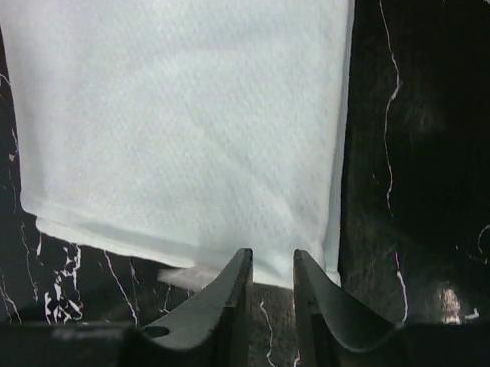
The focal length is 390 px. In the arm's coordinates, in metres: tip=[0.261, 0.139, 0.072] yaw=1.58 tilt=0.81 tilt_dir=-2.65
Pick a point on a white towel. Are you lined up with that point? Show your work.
White towel: pixel (180, 91)
Spot straight below the gripper: (324, 227)
Error right in the image ~ -0.084 m
Error up in the image ~ 0.072 m
Image right, in the arm's axes = (cos(yaw), sin(yaw)) = (cos(1.58), sin(1.58)) = (-0.009, 1.000)
Image up, in the arm's axes = (-sin(yaw), cos(yaw)) = (-1.000, -0.009)
Move = error right * image right + error up * image up = -0.084 * (-0.009, 1.000) + 0.072 * (-1.000, -0.009) = (-0.071, -0.085) m
Goal = tip + move = (0.261, 0.139) + (-0.071, -0.085) = (0.190, 0.054) m
Distance to move = sqrt((-0.071)**2 + (-0.085)**2) = 0.111 m
Lined up (within 0.02 m)? 0.111 >= 0.02, so no
